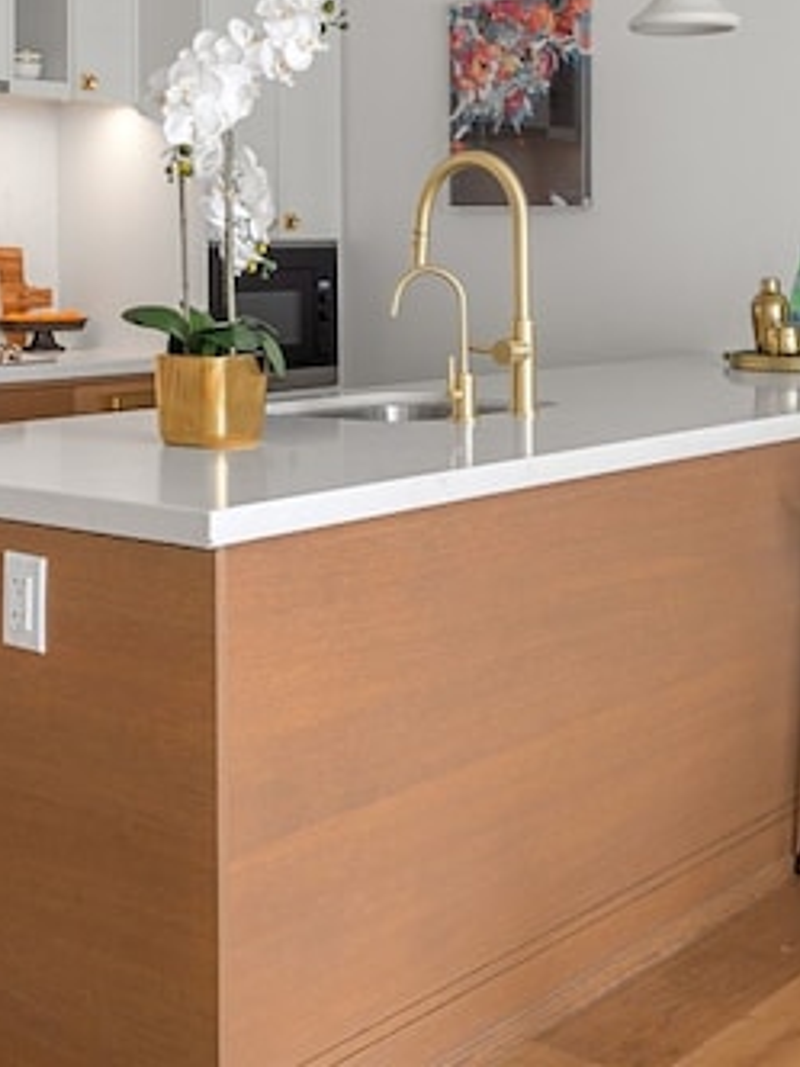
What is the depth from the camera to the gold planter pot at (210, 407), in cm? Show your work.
Opposite edges: (154, 402), (266, 402)
Actual size across the view: about 16.0 cm
Size in the image = 266 - 154 = 112 px
Focal length: about 1810 px
Distance = focal length * actual size / size in the image = 1810 * 16.0 / 112 = 258.6 cm
